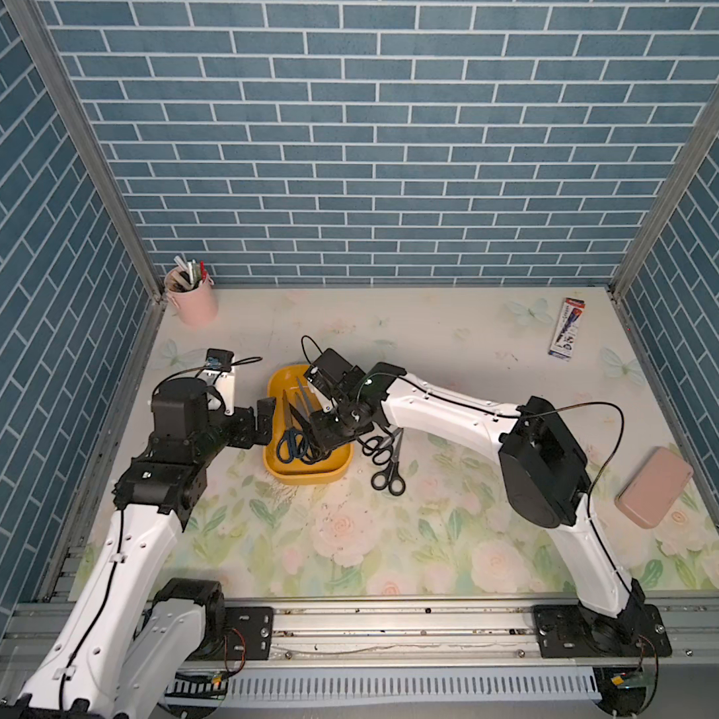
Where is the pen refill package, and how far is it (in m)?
(564, 340), 1.118 m
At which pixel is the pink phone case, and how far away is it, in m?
(652, 490), 0.900 m
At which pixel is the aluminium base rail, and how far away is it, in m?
(318, 638), 0.760 m
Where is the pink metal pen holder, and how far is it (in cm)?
(197, 306), 109.8 cm
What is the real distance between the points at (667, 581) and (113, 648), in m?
0.83
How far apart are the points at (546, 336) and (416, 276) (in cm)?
35.0
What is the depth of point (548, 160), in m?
1.00
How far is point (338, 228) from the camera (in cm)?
113.4
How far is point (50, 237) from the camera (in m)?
0.86
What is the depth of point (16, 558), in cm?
77.9
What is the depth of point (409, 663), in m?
0.73
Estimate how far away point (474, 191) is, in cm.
106.1
